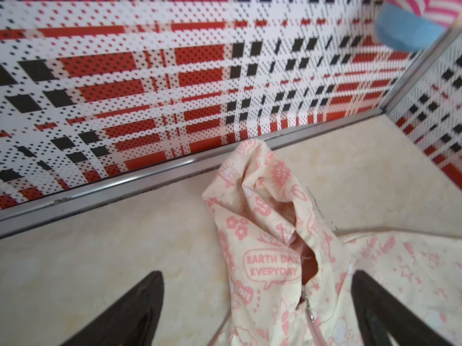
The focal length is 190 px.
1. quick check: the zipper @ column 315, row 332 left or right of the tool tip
Right.
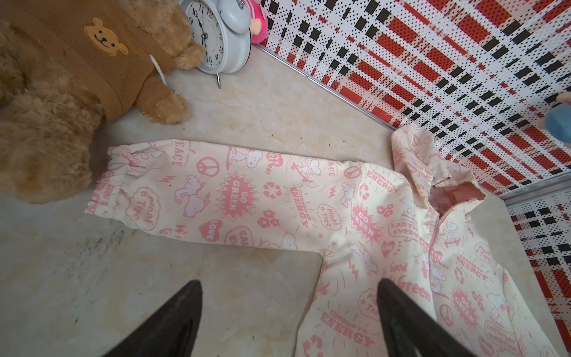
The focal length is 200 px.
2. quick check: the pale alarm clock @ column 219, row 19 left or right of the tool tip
Left.
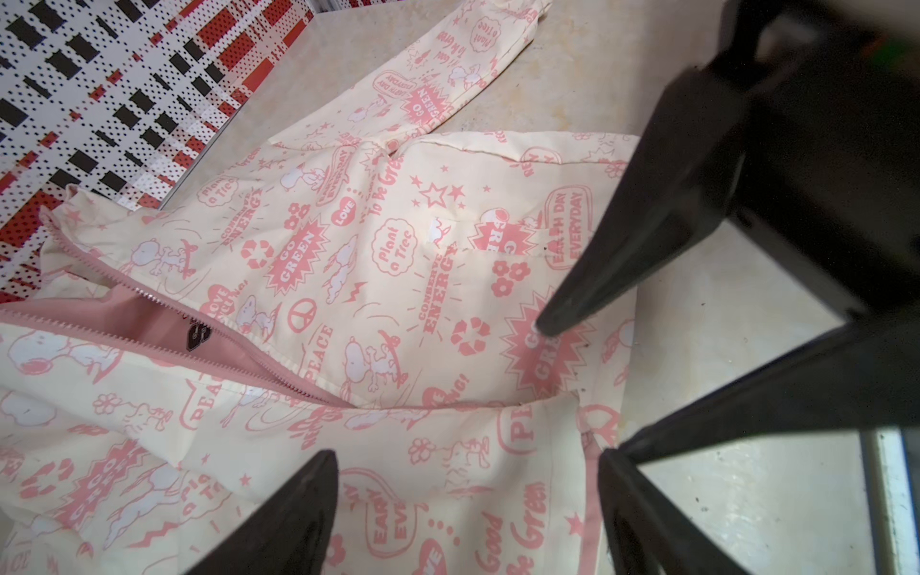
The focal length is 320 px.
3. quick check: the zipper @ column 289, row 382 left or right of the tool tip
Left.
